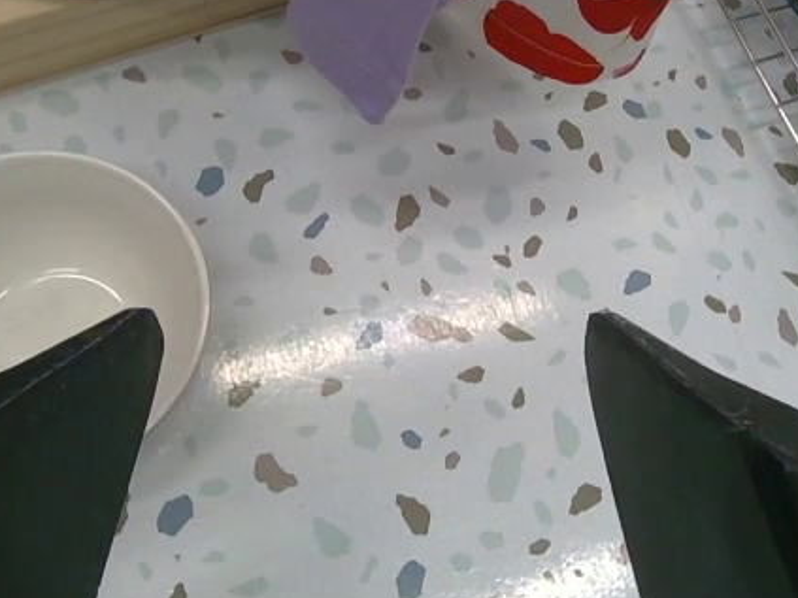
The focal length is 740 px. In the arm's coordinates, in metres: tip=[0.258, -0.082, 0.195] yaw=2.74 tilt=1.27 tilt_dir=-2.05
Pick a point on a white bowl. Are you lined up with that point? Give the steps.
White bowl: pixel (16, 251)
Where the gripper would land, going straight down: (281, 435)
Offset right in the image ≈ -0.112 m
Offset up in the image ≈ 0.064 m
Image right, in the arm's axes = (cos(yaw), sin(yaw)) = (cos(2.74), sin(2.74)) = (-0.920, 0.391)
Image up, in the arm's axes = (-sin(yaw), cos(yaw)) = (-0.391, -0.920)
Move = offset right × image right + offset up × image up = -0.112 × (-0.920, 0.391) + 0.064 × (-0.391, -0.920) = (0.078, -0.103) m
New position = tip + move = (0.258, -0.082) + (0.078, -0.103) = (0.336, -0.185) m
Distance to move = √(0.078² + (-0.103)²) = 0.129 m
Lined up (within 0.02 m)? 0.129 ≥ 0.02, so no
